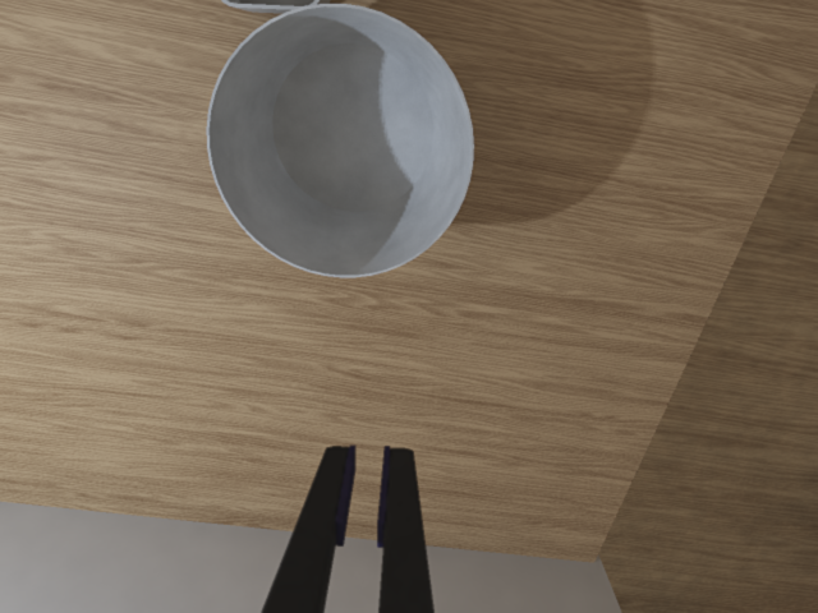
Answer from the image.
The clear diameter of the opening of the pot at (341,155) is 0.18 m.
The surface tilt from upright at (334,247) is 9°.
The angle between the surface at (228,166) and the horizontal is 85°.
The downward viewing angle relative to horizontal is 64°.
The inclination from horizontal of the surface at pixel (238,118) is 81°.
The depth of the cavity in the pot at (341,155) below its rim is 0.11 m.
